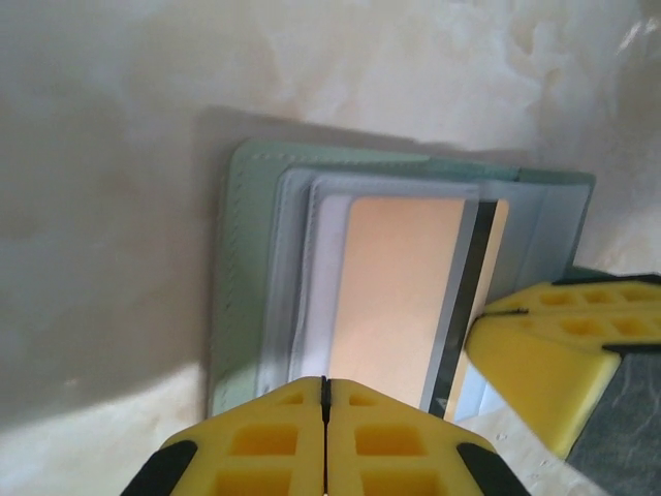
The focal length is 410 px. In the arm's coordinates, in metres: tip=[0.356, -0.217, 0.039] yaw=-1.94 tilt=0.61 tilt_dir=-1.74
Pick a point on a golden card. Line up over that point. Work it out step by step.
Golden card: pixel (398, 289)
Going straight down, the gripper lands at: (296, 370)
Error right in the image ≈ 0.032 m
Error up in the image ≈ 0.015 m
Image right, in the arm's axes = (cos(yaw), sin(yaw)) = (cos(-1.94), sin(-1.94)) = (-0.361, -0.933)
Image up, in the arm's axes = (-sin(yaw), cos(yaw)) = (0.933, -0.361)
Move = error right * image right + error up * image up = 0.032 * (-0.361, -0.933) + 0.015 * (0.933, -0.361) = (0.002, -0.035) m
New position = tip + move = (0.356, -0.217) + (0.002, -0.035) = (0.358, -0.252) m
Length of the move = sqrt(0.002^2 + (-0.035)^2) = 0.035 m
Lined up before moving (within 0.02 m)? 0.035 >= 0.02, so no
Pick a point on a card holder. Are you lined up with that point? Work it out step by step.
Card holder: pixel (243, 289)
Going straight down, the gripper lands at: (296, 370)
Error right in the image ≈ -0.012 m
Error up in the image ≈ 0.024 m
Image right, in the arm's axes = (cos(yaw), sin(yaw)) = (cos(-1.94), sin(-1.94)) = (-0.361, -0.933)
Image up, in the arm's axes = (-sin(yaw), cos(yaw)) = (0.933, -0.361)
Move = error right * image right + error up * image up = -0.012 * (-0.361, -0.933) + 0.024 * (0.933, -0.361) = (0.027, 0.003) m
New position = tip + move = (0.356, -0.217) + (0.027, 0.003) = (0.383, -0.214) m
Length of the move = sqrt(0.027^2 + 0.003^2) = 0.027 m
Lined up (within 0.02 m)? 0.027 >= 0.02, so no
